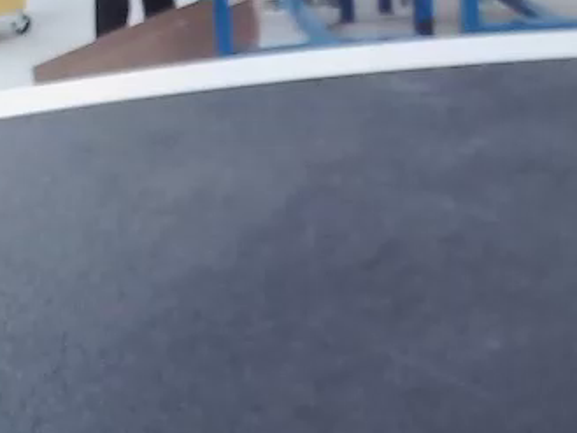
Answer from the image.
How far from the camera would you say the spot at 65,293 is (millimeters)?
Approximately 455 millimeters.
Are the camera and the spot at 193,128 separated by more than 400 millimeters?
Yes.
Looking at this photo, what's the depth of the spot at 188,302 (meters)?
Approximately 0.439 meters.
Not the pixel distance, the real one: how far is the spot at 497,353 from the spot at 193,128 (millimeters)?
Approximately 273 millimeters.
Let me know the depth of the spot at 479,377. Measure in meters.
Approximately 0.377 meters.
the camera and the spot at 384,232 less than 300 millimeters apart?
No.
